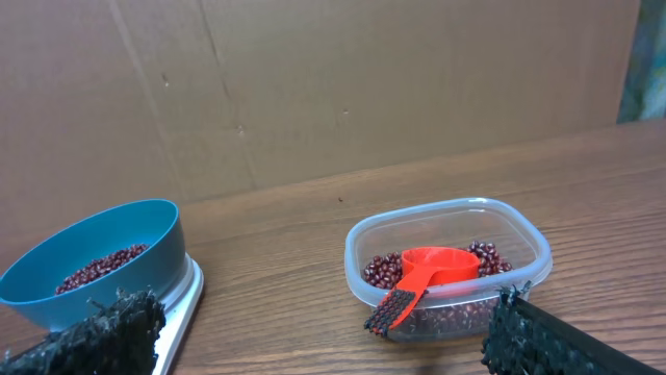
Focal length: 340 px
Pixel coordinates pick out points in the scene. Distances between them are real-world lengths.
The direct distance between the point at (524, 269) and the point at (265, 211) works out to 404 mm.
The scene depth at the point at (457, 74) is 565 mm.
The distance of the point at (583, 90) from the point at (457, 74) is about 222 mm.
The point at (265, 211) has a depth from the camera of 560 mm.
Between the point at (583, 90) and the point at (524, 269), the object deeper in the scene is the point at (583, 90).
Out of the point at (146, 277) and the point at (626, 73), closest to the camera is the point at (146, 277).
The camera is separated from the point at (189, 86) by 576 mm.
The vector from the point at (626, 73) to the point at (146, 277) has a length of 769 mm.
